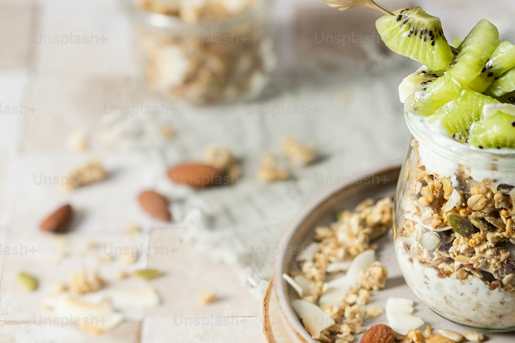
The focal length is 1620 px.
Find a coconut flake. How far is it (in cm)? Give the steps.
Location: (347, 280)
Endpoints: (321, 307), (372, 250)
Apparent size = sqrt((372 - 321)^2 + (307 - 250)^2) = 76 px
True size: about 3.0 cm
Distance from the camera = focal length * true size / apparent size = 1620 * 3.0 / 76 = 63.9 cm
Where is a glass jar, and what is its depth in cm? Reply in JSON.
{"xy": [495, 227], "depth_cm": 57.3}
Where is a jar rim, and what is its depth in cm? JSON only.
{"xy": [502, 154], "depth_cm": 55.2}
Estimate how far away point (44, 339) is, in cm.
68.1
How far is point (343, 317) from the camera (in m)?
0.620
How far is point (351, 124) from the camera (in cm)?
80.3
